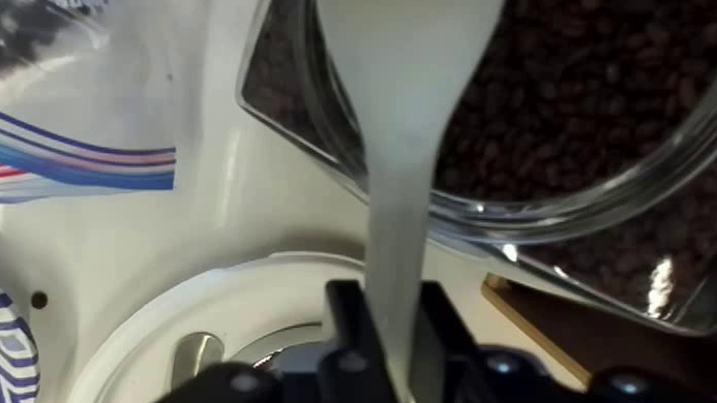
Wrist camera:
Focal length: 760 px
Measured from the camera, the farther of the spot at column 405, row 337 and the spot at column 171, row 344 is the spot at column 171, row 344.
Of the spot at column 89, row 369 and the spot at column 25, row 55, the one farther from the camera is the spot at column 89, row 369.
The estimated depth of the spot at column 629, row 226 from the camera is 24 cm.
